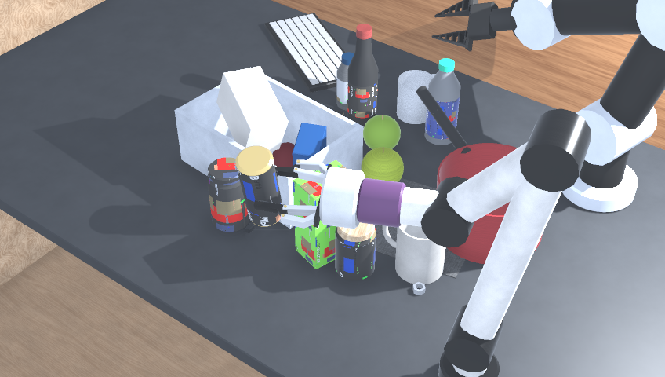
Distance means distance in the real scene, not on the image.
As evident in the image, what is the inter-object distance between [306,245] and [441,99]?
42.6 cm

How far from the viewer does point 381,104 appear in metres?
1.94

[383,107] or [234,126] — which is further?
[383,107]

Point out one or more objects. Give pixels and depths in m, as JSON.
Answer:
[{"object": "keyboard", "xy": [308, 49], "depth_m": 2.077}]

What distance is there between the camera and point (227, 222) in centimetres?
161.4

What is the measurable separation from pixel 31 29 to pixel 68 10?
112 millimetres

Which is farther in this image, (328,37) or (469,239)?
(328,37)

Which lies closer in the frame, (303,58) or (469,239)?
(469,239)

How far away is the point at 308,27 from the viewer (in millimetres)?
2154

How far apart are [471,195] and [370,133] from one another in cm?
61.7

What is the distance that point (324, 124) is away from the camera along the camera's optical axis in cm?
173.9

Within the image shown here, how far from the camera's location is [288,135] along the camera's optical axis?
184.0 cm

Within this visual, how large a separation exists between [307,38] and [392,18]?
212 mm

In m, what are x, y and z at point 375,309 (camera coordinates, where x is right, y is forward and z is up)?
(0.071, 1.495, -0.200)

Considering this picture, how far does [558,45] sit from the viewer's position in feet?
6.25

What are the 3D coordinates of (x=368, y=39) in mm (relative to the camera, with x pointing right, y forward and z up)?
(70, 1738, 285)

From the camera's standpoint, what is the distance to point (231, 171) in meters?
1.57

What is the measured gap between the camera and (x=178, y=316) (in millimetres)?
1503
